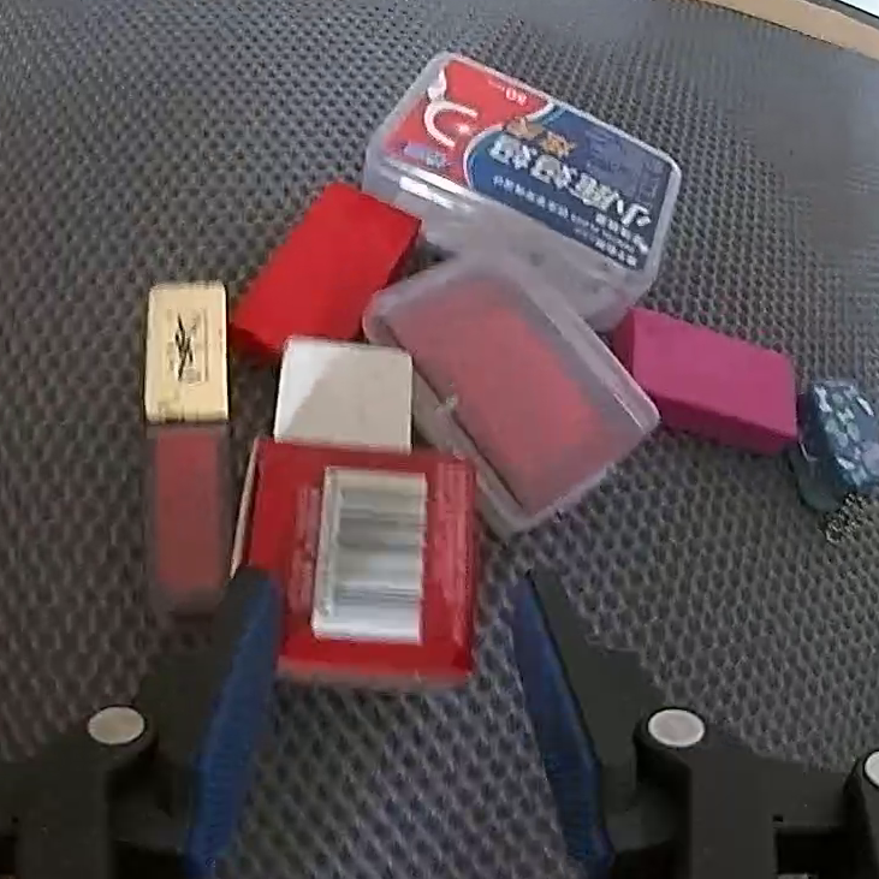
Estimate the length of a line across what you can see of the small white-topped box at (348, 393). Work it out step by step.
True size ≈ 3.0 cm
Edge pixels: (278, 388), (412, 399)
Size in the image = √((412 − 278)² + (399 − 388)²) = 134 px
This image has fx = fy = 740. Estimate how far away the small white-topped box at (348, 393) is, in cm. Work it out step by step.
Depth = focal length × true size / size in the image = 740 × 3.0 / 134 = 16.6 cm
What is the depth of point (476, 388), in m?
0.183
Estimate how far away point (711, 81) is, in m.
0.310
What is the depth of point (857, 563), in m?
0.205
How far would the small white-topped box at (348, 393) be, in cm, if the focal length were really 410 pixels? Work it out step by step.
Depth = focal length × true size / size in the image = 410 × 3.0 / 134 = 9.2 cm
